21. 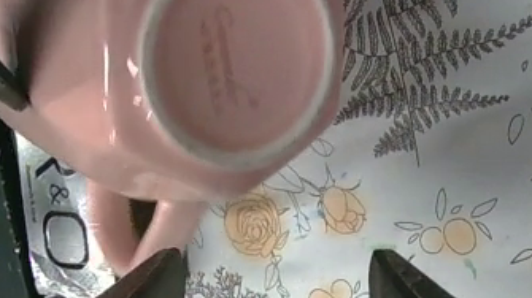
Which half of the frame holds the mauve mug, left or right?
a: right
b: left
b

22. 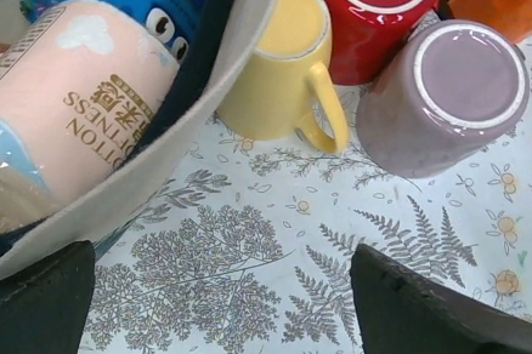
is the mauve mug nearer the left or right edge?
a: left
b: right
b

